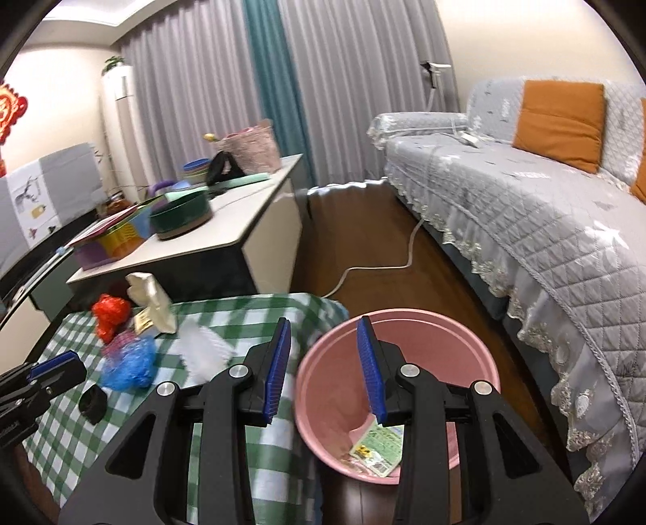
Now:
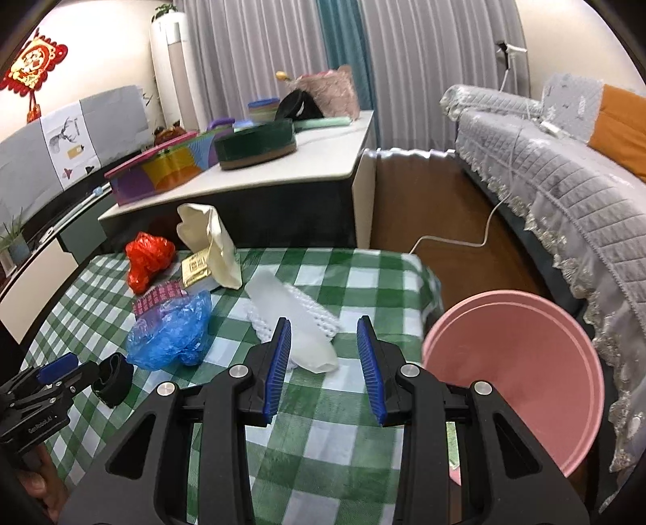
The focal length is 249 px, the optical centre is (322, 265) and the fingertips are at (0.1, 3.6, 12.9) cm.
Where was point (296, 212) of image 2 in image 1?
[215, 270]
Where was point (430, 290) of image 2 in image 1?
[319, 319]
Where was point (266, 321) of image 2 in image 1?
[187, 353]
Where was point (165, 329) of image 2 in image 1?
[124, 362]
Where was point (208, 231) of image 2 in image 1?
[147, 293]
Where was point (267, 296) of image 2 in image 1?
[189, 336]
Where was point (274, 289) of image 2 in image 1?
[193, 331]
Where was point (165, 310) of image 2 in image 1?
[125, 351]
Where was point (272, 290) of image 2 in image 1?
[192, 332]
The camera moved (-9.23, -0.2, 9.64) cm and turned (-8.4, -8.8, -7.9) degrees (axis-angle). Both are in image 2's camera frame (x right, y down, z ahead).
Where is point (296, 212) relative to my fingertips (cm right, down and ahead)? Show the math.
In image 1: (215, 270)
Lens distortion: too large to triangulate
Depth by eye ≈ 29.9 cm
Right of the camera ≈ -3.3 cm
Down from the camera ≈ -6.5 cm
From the fingertips = (right, down, depth) - fingertips = (-3.3, -6.5, 29.9) - (0.1, 3.6, 12.9) = (-3.4, -10.1, 17.0) cm
Is that point where the fingertips would close? no
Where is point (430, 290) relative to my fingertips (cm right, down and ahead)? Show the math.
In image 1: (319, 319)
Lens distortion: too large to triangulate
Depth by eye ≈ 29.3 cm
Right of the camera ≈ 13.7 cm
Down from the camera ≈ 3.2 cm
From the fingertips = (right, down, depth) - fingertips = (13.7, 3.2, 29.3) - (0.1, 3.6, 12.9) = (13.6, -0.4, 16.4) cm
Is that point where the fingertips would close? no
